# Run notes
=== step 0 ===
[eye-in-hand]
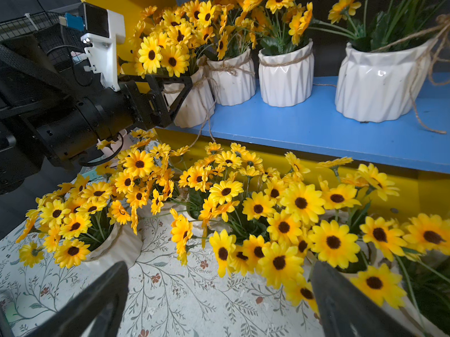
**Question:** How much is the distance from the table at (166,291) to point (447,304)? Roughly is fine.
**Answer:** approx. 13 inches

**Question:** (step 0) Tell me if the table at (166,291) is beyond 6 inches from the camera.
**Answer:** yes

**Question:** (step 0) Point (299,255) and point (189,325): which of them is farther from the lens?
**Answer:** point (189,325)

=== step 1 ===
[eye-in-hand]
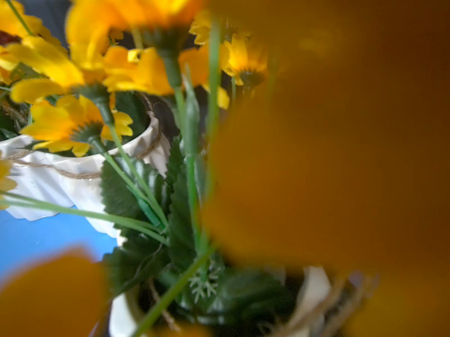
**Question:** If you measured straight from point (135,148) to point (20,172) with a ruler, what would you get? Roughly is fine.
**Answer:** approx. 6 inches

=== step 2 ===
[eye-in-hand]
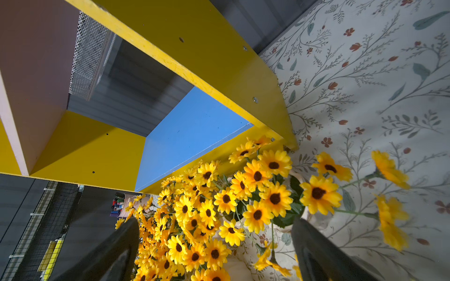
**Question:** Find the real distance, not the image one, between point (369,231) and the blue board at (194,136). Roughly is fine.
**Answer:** approx. 12 inches

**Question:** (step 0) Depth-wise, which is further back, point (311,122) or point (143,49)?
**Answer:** point (311,122)

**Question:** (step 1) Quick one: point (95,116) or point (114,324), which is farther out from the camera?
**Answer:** point (95,116)

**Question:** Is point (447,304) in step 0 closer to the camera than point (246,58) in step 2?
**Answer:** yes

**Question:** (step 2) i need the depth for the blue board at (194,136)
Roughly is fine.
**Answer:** approx. 14 inches

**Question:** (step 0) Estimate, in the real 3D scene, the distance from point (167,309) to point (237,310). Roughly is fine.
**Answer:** approx. 4 inches

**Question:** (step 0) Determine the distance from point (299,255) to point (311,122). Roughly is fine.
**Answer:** approx. 7 inches

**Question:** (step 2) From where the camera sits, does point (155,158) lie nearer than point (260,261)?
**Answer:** no

